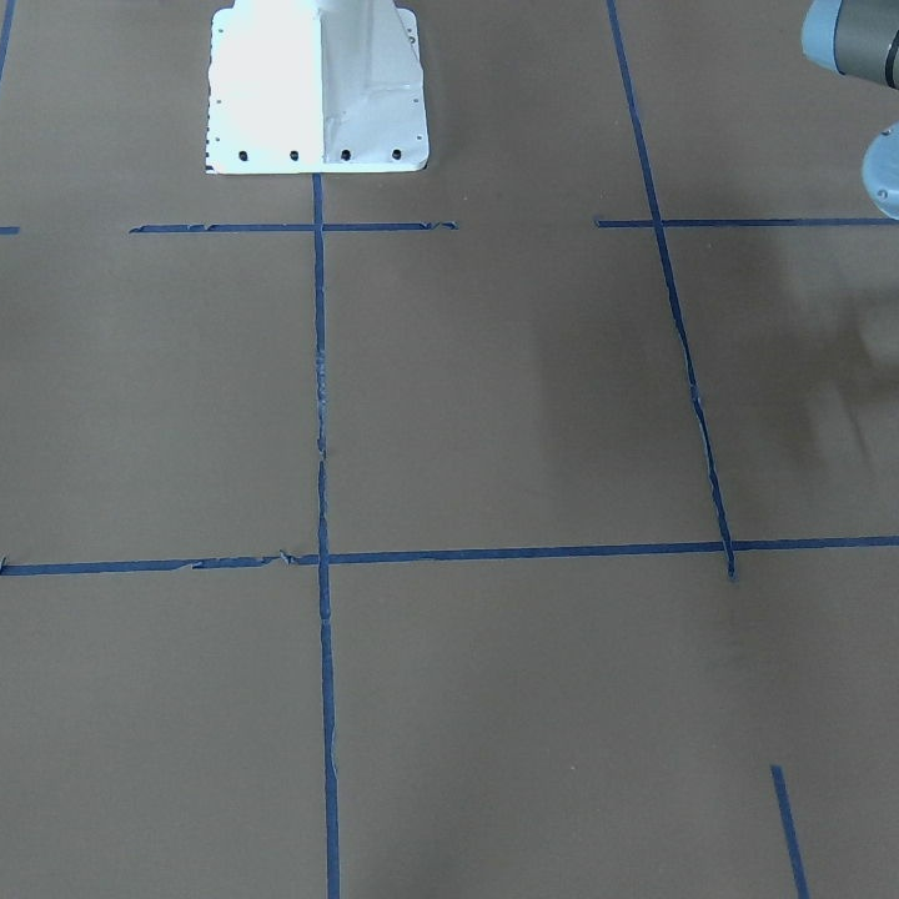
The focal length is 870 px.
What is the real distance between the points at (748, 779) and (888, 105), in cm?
88.3
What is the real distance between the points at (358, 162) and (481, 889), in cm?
77.6
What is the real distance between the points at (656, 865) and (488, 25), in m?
1.002
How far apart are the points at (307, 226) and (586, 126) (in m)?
0.378
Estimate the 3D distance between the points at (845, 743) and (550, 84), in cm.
82.9
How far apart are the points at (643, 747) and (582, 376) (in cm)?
37.9
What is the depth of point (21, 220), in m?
0.977
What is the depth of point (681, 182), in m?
1.052
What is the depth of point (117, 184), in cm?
100.9
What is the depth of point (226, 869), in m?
0.723
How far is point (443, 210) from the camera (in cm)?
101.6
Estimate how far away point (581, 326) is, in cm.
96.0
